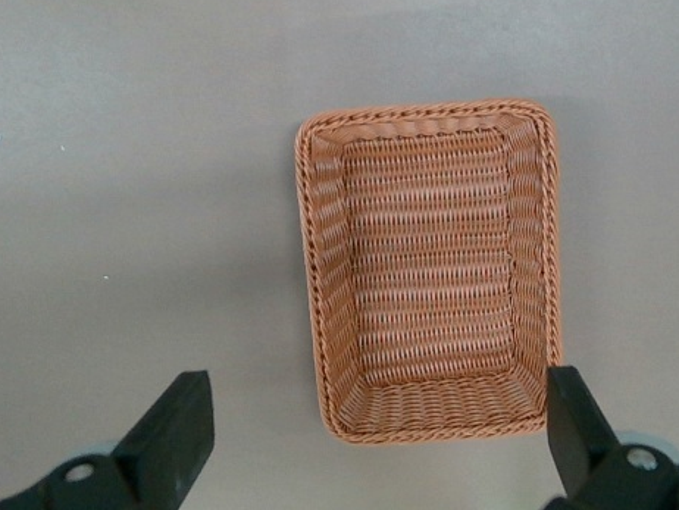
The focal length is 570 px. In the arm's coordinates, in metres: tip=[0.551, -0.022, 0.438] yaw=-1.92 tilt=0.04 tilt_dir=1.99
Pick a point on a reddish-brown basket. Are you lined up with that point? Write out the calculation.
Reddish-brown basket: at (429, 287)
Going straight down, the gripper lands at: (414, 170)
Gap right in the picture ≈ 0.014 m
Gap up in the picture ≈ -0.126 m
Picture right, in the arm's axes = (cos(yaw), sin(yaw)) = (cos(-1.92), sin(-1.92)) = (-0.342, -0.940)
Picture up, in the arm's axes = (-sin(yaw), cos(yaw)) = (0.940, -0.342)
Move = gap right * picture right + gap up * picture up = 0.014 * (-0.342, -0.940) + (-0.126) * (0.940, -0.342) = (-0.123, 0.030) m
Target = tip + move = (0.551, -0.022) + (-0.123, 0.030) = (0.428, 0.008) m
Length of the move = sqrt((-0.123)^2 + 0.030^2) = 0.127 m
Lined up (within 0.02 m)? 0.127 >= 0.02, so no
